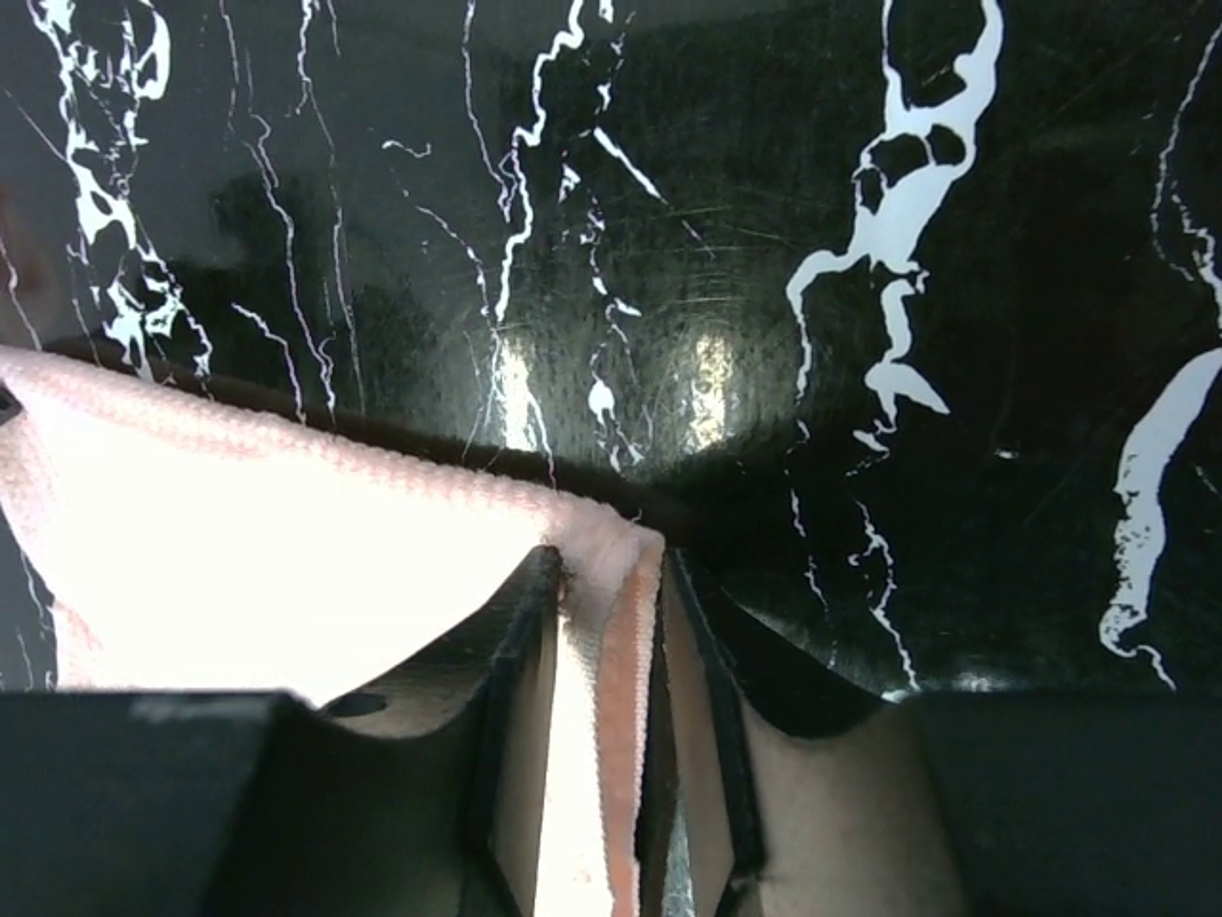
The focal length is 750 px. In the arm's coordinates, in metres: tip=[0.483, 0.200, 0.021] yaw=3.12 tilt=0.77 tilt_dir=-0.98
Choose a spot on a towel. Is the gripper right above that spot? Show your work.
Towel: pixel (218, 545)
Spot straight below the gripper: (609, 564)
Offset right in the image ≈ -0.126 m
Offset up in the image ≈ -0.018 m, ignoring height (the point only appears above the landing spot because of the viewpoint)
Image right, in the arm's axes = (cos(yaw), sin(yaw)) = (cos(3.12), sin(3.12)) = (-1.000, 0.022)
Image up, in the arm's axes = (-sin(yaw), cos(yaw)) = (-0.022, -1.000)
Move = offset right × image right + offset up × image up = -0.126 × (-1.000, 0.022) + (-0.018) × (-0.022, -1.000) = (0.126, 0.015) m
New position = tip + move = (0.483, 0.200) + (0.126, 0.015) = (0.609, 0.215) m
Length of the move = √(0.126² + 0.015²) = 0.127 m
Lined up (within 0.02 m)? 0.127 ≥ 0.02, so no
